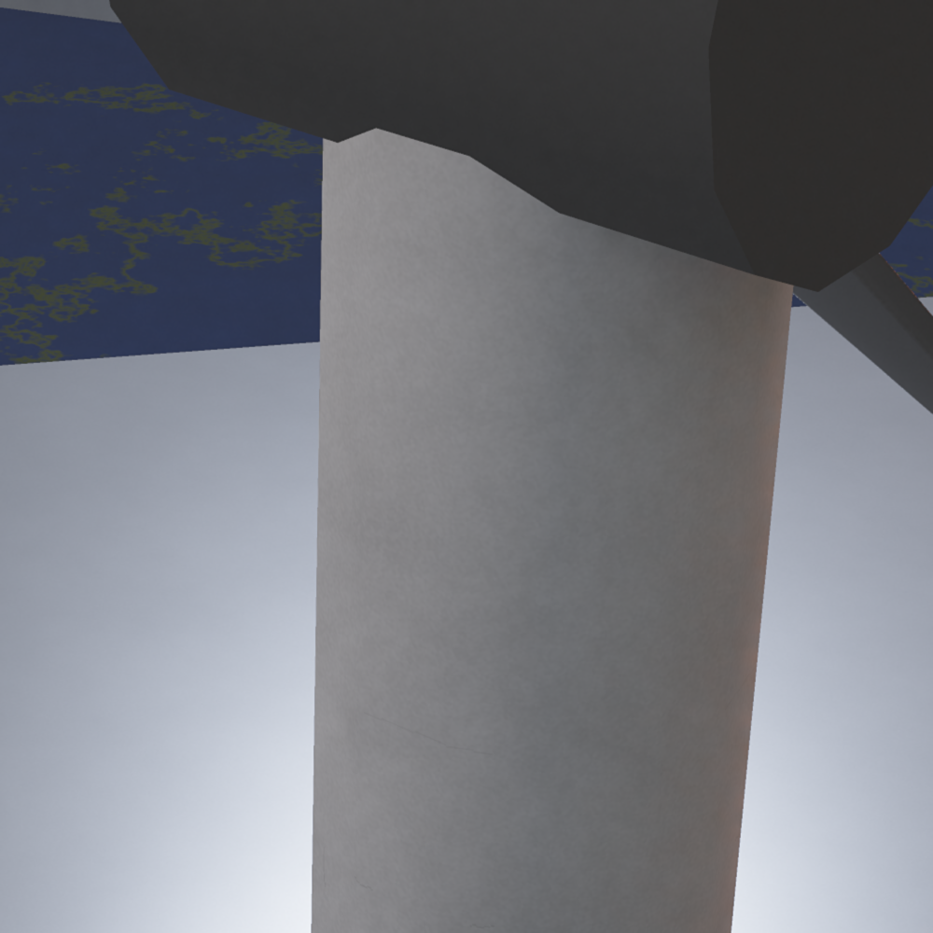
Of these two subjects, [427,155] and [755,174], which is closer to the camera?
[755,174]

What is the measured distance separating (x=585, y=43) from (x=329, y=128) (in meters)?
0.056

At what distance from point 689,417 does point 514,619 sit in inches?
1.47

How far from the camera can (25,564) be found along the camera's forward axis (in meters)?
1.147

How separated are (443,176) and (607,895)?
0.374 feet

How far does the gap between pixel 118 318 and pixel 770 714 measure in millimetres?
2035

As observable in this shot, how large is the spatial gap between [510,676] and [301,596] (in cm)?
70.8

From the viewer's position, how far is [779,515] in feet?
3.975

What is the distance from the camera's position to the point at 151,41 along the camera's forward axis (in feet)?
1.369

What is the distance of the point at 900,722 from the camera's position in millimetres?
1081

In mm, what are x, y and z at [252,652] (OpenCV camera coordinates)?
(-75, 65, 1100)

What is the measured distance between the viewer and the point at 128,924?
954 mm

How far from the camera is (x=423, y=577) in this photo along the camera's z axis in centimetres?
43.0

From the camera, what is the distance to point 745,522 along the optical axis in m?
0.437

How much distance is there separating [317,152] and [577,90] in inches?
122.56

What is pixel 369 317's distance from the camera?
0.418 m

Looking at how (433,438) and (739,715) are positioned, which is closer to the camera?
(433,438)

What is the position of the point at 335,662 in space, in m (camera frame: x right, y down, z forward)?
(-0.019, 0.028, 0.452)

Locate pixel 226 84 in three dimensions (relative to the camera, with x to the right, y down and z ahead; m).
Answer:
(-0.032, -0.051, 0.417)

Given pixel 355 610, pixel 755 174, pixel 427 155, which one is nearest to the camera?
pixel 755 174

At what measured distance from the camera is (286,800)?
40.11 inches

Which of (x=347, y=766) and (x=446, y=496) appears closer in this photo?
(x=446, y=496)

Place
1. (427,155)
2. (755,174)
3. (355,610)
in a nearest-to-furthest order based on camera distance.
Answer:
(755,174)
(427,155)
(355,610)
